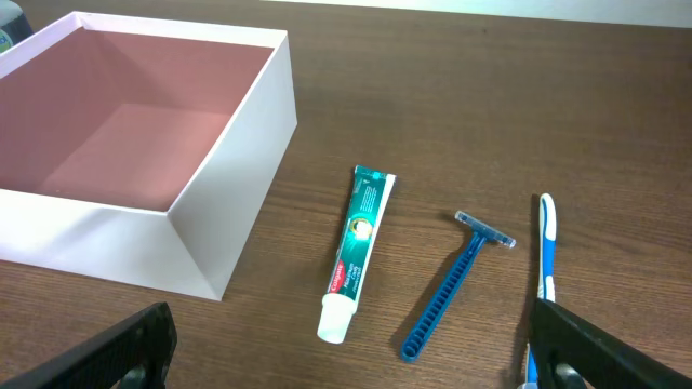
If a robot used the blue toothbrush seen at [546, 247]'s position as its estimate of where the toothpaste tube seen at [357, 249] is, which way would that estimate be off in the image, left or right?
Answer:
right
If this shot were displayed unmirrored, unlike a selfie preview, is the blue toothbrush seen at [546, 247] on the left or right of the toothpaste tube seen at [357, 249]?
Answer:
right
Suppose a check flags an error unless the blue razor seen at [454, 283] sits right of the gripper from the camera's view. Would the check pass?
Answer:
yes
